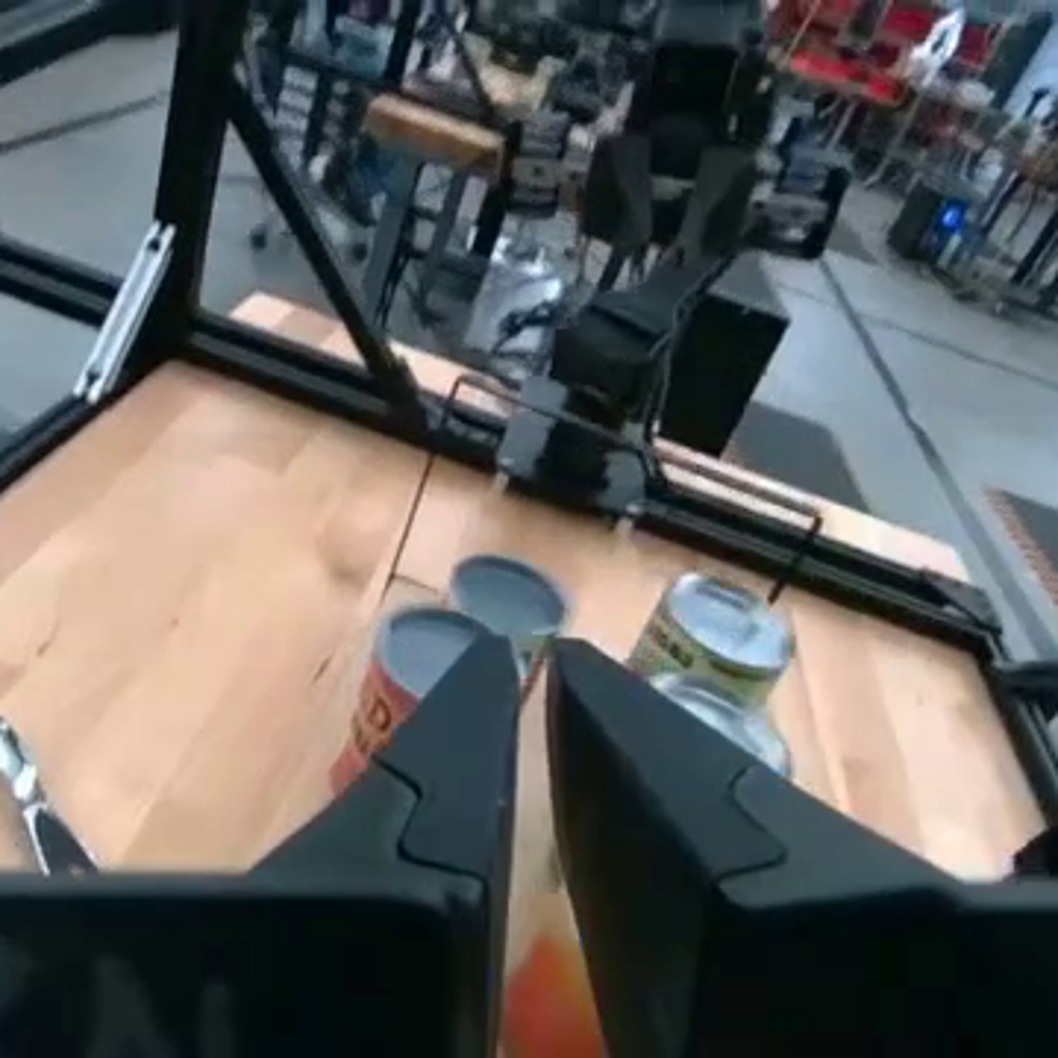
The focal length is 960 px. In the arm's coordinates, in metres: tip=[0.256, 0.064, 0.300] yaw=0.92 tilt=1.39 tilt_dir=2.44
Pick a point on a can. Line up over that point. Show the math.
Can: at (715, 636)
Going straight down, the gripper lands: below the image
Error right in the image ≈ 0.164 m
Error up in the image ≈ 0.263 m
Image right, in the arm's axes = (cos(yaw), sin(yaw)) = (cos(0.92), sin(0.92)) = (0.606, 0.796)
Image up, in the arm's axes = (-sin(yaw), cos(yaw)) = (-0.796, 0.606)
Move = error right · image right + error up · image up = 0.164 · (0.606, 0.796) + 0.263 · (-0.796, 0.606) = (-0.110, 0.290) m
Goal = tip + move = (0.256, 0.064) + (-0.110, 0.290) = (0.146, 0.354) m
Distance to move = √((-0.110)² + 0.290²) = 0.310 m
Lined up before the move (within 0.02 m)? 0.310 ≥ 0.02, so no
